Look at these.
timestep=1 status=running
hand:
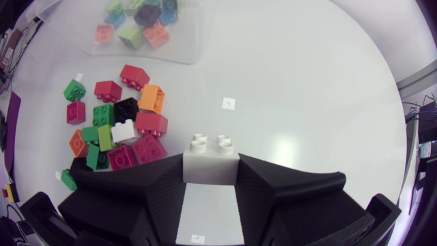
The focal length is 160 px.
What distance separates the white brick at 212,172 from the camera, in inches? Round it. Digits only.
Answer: 3
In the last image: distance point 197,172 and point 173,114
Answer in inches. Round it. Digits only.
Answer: 5
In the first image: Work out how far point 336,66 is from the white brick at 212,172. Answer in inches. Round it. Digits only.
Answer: 13
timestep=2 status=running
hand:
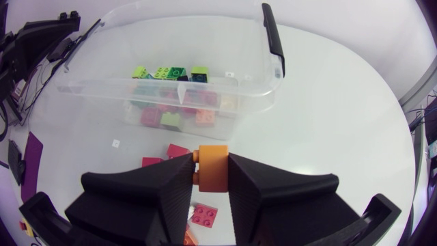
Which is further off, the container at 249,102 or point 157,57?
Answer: point 157,57
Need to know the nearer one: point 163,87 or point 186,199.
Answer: point 186,199
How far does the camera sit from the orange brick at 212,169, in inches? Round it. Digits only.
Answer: 4
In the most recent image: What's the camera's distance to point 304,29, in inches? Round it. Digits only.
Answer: 17
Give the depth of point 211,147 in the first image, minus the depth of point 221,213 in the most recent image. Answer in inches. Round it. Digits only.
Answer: -5
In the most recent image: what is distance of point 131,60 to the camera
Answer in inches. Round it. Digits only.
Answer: 12
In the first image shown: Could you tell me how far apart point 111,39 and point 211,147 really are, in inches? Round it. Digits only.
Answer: 8
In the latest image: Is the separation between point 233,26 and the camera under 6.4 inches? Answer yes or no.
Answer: no
